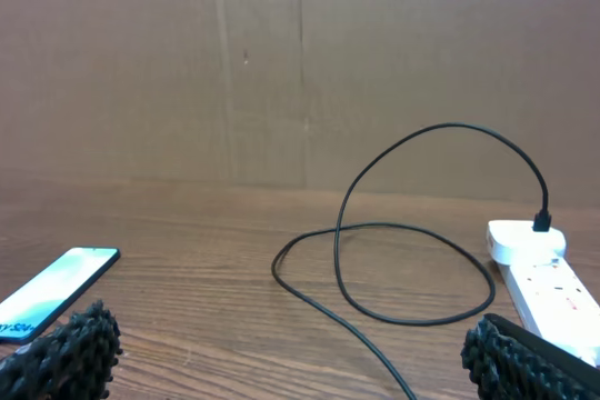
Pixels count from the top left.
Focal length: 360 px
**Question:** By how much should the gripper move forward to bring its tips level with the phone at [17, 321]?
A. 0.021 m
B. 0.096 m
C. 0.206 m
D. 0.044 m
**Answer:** C

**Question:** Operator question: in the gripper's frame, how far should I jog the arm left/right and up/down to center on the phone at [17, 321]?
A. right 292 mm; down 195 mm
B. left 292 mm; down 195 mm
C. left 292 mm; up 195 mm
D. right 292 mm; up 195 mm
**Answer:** B

